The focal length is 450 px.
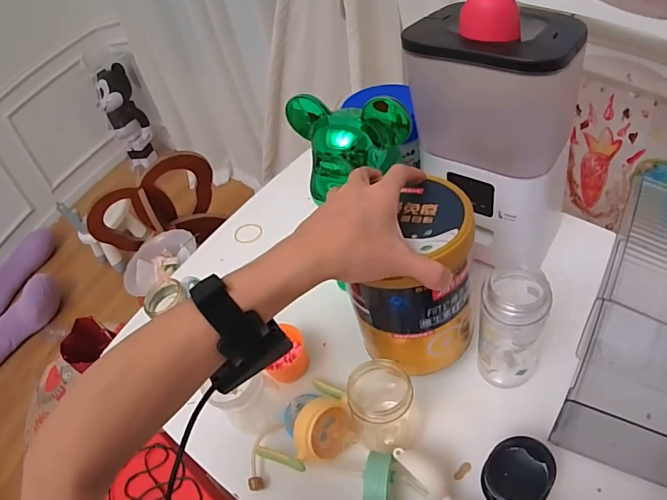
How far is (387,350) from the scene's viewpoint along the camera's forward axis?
0.46 meters

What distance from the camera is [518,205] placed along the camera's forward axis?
18.99 inches

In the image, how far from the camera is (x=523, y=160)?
1.511 ft

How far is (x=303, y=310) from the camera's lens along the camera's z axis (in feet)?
1.90

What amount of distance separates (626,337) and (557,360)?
95mm

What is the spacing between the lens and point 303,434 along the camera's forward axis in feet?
1.38

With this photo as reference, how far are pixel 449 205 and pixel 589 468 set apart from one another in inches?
12.38

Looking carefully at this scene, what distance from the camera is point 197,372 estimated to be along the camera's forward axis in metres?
0.27

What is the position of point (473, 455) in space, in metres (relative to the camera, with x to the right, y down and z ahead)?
(0.146, 0.218, 0.421)

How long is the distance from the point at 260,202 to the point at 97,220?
2.485 feet

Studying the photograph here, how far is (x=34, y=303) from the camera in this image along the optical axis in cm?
172.0

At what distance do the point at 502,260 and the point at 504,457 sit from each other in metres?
0.24

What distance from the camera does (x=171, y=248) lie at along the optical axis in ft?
3.72

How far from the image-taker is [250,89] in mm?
1578

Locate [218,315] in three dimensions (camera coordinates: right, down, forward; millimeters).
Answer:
(-73, 39, 272)

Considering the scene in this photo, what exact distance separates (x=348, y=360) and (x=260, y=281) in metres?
0.30

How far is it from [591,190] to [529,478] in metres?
0.56

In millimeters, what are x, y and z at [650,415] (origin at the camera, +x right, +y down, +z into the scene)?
(356, 180, 384)
